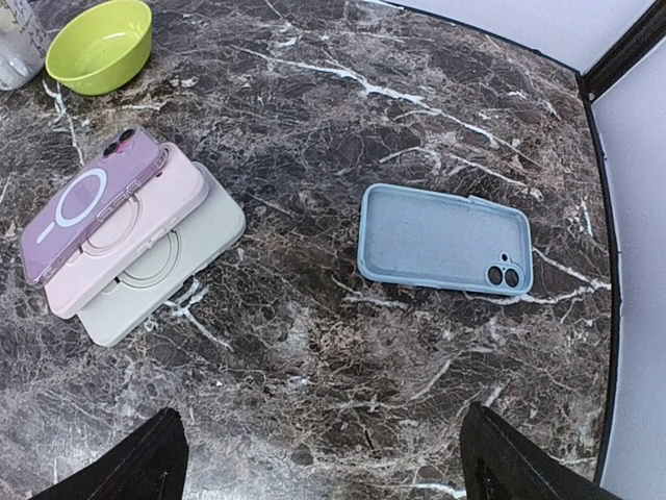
**Question:** Which is farther away in this picture, the spot at (347, 411) or the spot at (351, 20)?
**Answer:** the spot at (351, 20)

**Question:** Which is farther away in this picture, the spot at (66, 336) or the spot at (529, 323)?
**Answer:** the spot at (529, 323)

**Question:** Say whether the spot at (138, 150) is located less than 10 cm from the camera that shot this. Write 1 for yes and 0 for no.
**Answer:** 0

